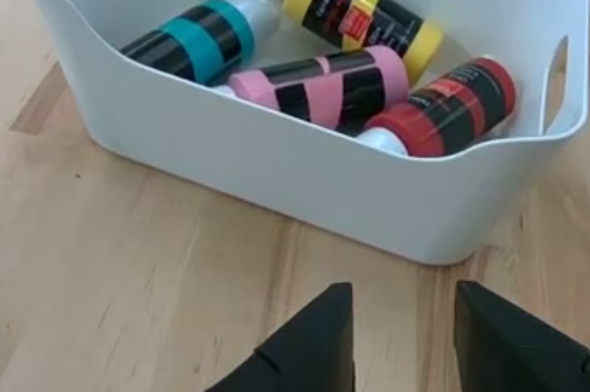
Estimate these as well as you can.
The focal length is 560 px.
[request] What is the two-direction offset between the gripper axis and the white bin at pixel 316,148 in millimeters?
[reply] Slide 24 millimeters to the left and 9 millimeters up.
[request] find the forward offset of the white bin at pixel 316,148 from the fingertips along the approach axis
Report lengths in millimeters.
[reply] It's 85 millimeters.
